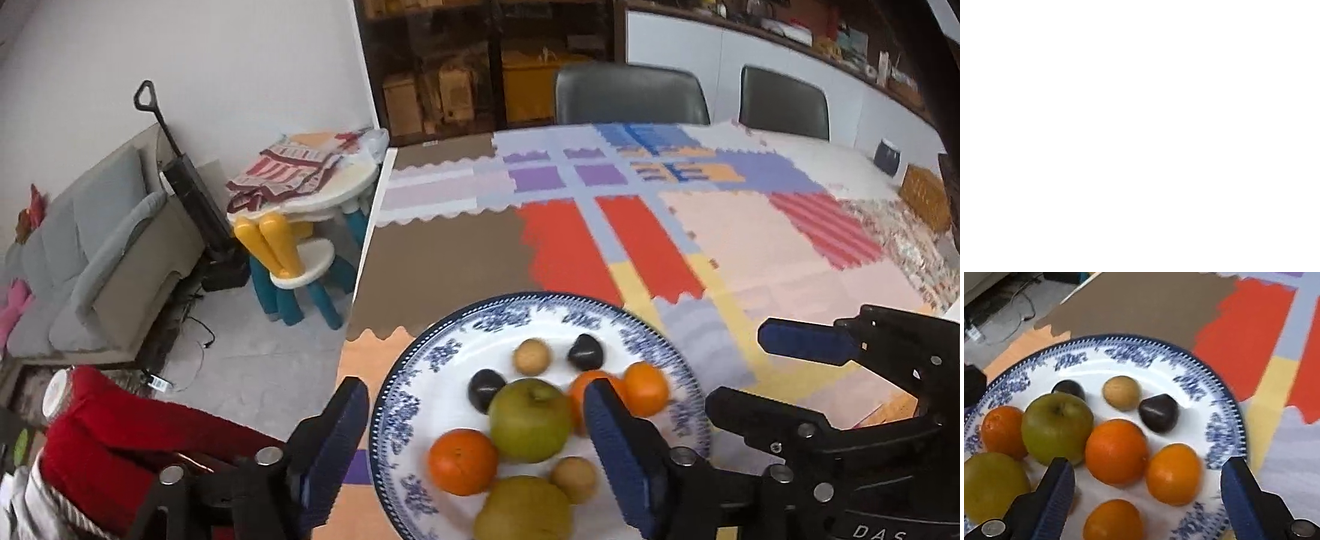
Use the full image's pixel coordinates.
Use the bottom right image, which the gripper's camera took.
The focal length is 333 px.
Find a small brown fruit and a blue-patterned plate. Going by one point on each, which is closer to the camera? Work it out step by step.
Small brown fruit: pixel (1122, 393), depth ~ 24.2 cm
Blue-patterned plate: pixel (1218, 430), depth ~ 21.8 cm
Depths: 21.8 < 24.2
Closer to the camera: blue-patterned plate
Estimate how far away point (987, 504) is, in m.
0.163
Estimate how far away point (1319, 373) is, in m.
0.255
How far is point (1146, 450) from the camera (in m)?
0.197
